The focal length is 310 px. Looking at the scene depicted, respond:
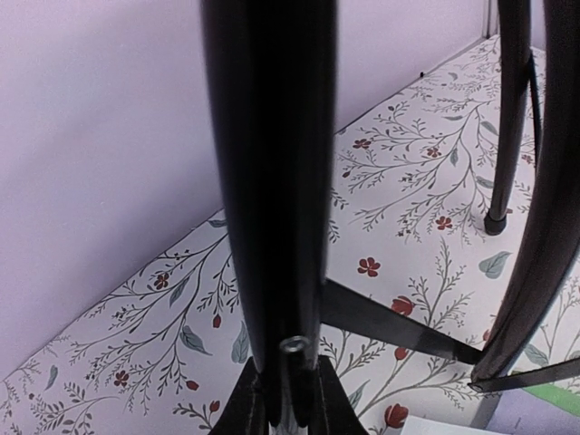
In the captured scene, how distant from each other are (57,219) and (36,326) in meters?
0.12

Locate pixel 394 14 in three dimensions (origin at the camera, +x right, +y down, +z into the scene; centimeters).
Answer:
(13.3, -24.6, 31.3)

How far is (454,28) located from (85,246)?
1.958 ft

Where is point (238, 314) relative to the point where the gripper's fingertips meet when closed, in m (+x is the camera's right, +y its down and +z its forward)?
(-0.036, 0.022, 0.124)

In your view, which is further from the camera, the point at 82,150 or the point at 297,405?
the point at 82,150

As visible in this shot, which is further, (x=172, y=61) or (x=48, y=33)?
(x=172, y=61)

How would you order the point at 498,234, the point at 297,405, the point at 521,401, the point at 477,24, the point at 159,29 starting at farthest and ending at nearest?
1. the point at 477,24
2. the point at 498,234
3. the point at 159,29
4. the point at 521,401
5. the point at 297,405

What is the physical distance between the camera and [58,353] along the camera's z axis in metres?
0.22

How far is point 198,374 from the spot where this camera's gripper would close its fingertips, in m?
0.13

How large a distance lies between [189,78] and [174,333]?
0.20 meters

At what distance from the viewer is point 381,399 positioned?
158mm

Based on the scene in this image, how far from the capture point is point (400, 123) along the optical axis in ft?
1.06

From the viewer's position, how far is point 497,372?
11.6 centimetres

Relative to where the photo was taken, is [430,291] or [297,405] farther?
[430,291]

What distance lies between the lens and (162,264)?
264 millimetres

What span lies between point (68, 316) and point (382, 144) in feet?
1.19

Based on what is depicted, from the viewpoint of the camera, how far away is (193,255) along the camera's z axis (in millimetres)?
264

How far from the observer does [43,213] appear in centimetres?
18.8

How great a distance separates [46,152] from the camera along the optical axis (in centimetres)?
17.1

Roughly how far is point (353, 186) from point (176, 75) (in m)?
0.18

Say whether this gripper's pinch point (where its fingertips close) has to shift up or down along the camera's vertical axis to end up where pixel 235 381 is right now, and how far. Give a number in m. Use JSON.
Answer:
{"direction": "down", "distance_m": 0.061}

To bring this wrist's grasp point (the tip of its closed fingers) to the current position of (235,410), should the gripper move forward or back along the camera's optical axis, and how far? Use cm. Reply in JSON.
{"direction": "back", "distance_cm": 3.3}

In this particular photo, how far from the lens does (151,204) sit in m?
0.25

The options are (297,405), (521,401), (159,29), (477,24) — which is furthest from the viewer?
(477,24)

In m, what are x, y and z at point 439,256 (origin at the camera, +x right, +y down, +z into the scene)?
(0.114, 0.032, 0.211)

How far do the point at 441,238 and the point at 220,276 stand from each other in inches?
7.03

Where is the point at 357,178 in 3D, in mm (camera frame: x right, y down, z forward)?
(65, -33, 281)
